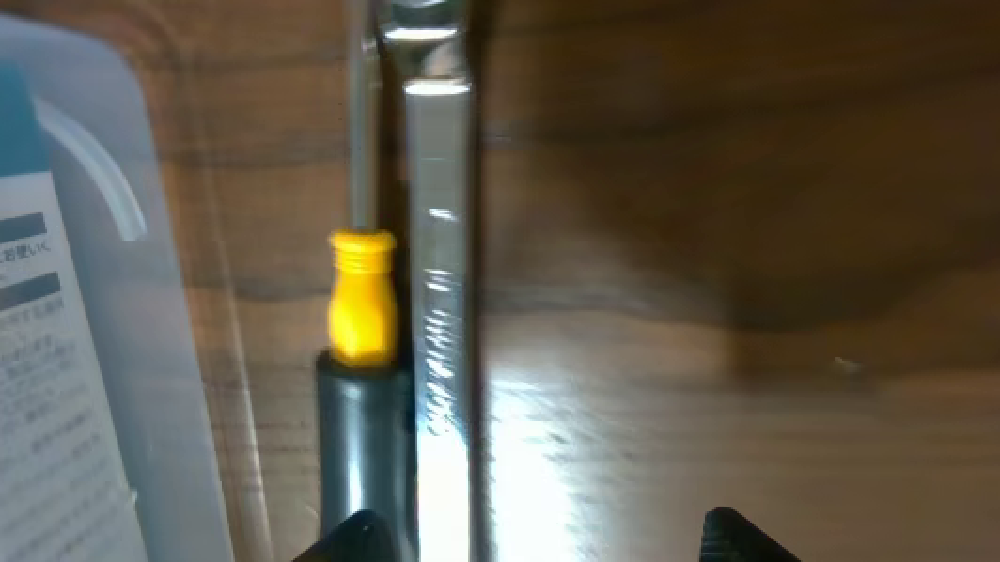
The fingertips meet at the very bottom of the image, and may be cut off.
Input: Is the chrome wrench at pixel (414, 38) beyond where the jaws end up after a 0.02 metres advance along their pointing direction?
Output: yes
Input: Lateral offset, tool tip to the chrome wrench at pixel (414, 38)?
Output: My estimate is 0.020 metres left.
